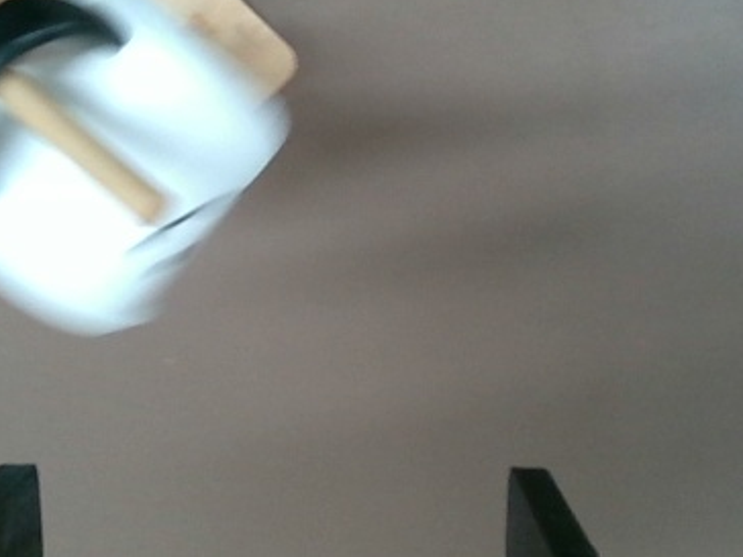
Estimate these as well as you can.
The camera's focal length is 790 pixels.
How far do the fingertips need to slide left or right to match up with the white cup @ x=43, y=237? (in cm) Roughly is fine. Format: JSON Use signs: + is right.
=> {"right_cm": -8}
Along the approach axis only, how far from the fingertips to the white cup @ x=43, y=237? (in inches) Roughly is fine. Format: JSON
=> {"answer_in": 3}
